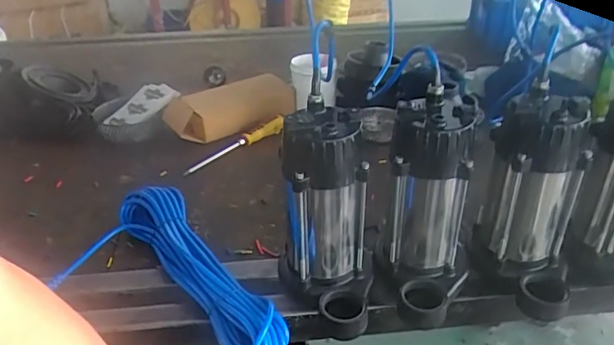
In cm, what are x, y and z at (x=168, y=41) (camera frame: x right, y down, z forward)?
(-38.6, -36.3, 142.4)

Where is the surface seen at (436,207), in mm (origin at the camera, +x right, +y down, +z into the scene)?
(150, 41, 594)

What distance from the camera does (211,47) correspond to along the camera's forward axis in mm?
1390

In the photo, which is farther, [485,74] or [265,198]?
[485,74]

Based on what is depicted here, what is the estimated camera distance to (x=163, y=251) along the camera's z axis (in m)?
0.678

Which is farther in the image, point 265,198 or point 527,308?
point 265,198

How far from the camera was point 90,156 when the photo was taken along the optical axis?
94.5 cm

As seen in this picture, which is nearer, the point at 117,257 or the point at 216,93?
the point at 117,257

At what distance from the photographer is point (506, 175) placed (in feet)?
1.980

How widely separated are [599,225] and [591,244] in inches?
1.13

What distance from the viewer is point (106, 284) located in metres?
0.668

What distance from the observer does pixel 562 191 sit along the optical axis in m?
0.588

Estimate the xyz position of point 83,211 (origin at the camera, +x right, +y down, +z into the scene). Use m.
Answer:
(-0.365, 0.064, 0.837)

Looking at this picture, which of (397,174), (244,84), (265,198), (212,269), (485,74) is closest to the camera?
(397,174)

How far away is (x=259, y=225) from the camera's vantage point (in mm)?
791

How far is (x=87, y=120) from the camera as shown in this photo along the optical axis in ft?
3.267

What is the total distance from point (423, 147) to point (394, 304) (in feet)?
0.690

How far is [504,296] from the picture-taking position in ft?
2.111

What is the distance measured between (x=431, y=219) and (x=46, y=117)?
0.792 m

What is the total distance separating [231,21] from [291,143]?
2218 millimetres

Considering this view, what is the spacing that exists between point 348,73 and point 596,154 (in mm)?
515

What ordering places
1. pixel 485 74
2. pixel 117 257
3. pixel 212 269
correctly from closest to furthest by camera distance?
pixel 212 269, pixel 117 257, pixel 485 74

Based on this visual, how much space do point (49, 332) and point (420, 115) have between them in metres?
0.410
